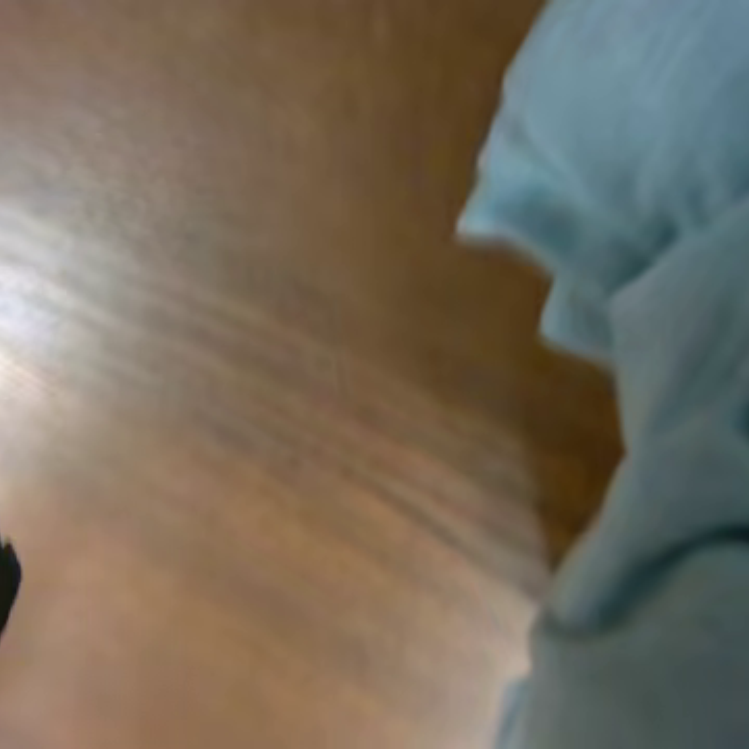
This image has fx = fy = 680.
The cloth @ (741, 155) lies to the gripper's right.
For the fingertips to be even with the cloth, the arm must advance 5 cm.
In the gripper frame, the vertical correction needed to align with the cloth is 6 cm up.
